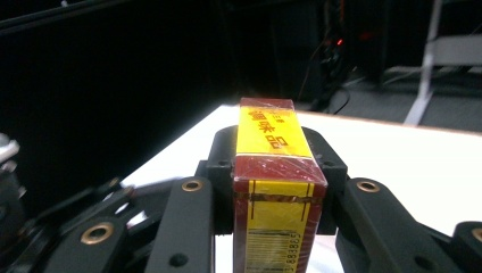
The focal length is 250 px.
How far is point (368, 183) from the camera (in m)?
0.073
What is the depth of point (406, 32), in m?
1.469
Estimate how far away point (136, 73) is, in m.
1.077
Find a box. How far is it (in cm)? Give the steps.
Location: (273, 188)
Edges: (233, 185), (326, 185)
Size in the image = 326 - 233 = 93 px
True size ≈ 2.5 cm
Depth = focal length × true size / size in the image = 250 × 2.5 / 93 = 6.7 cm
